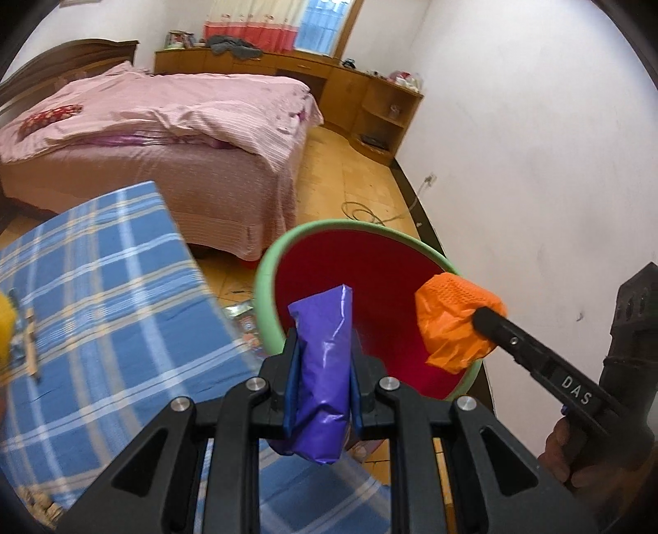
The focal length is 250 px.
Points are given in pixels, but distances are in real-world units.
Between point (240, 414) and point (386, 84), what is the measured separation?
8.812 feet

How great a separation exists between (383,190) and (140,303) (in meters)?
1.874

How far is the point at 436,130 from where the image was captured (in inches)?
57.86

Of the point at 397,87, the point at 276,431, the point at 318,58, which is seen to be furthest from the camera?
the point at 318,58

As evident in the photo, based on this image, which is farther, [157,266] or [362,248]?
[362,248]

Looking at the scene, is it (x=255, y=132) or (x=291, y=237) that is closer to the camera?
(x=291, y=237)

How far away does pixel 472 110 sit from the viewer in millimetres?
1065

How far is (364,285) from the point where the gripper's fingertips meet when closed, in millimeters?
249

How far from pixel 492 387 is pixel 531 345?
884 mm

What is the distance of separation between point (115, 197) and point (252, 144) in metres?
0.427

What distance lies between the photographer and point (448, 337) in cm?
15.5

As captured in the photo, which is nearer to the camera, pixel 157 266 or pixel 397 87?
pixel 157 266

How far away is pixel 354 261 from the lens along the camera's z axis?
34.2 cm

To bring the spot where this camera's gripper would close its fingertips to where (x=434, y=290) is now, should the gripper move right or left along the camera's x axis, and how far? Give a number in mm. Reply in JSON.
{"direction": "right", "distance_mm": 83}

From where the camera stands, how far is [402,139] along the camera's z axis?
2.038 meters

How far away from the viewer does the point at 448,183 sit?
4.276ft

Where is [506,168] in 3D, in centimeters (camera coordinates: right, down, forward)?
(79.9, -45.7, 84.2)

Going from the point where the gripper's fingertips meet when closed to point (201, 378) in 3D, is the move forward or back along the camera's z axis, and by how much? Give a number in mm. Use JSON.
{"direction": "forward", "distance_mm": 31}

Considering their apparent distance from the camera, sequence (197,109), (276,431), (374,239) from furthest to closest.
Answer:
(197,109) > (374,239) > (276,431)

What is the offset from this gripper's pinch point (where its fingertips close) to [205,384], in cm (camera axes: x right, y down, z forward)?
(-9.0, 4.9, 2.8)

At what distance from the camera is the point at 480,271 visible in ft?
3.175

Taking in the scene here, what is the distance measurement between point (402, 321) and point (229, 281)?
70.3cm

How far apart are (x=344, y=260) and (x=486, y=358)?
33.18 inches

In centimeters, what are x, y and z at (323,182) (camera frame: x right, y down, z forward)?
(-2.0, -59.4, 162.5)

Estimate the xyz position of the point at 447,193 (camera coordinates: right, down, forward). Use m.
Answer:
(0.707, -0.453, 1.309)

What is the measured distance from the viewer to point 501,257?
0.853m

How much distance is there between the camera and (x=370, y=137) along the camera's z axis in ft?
7.648
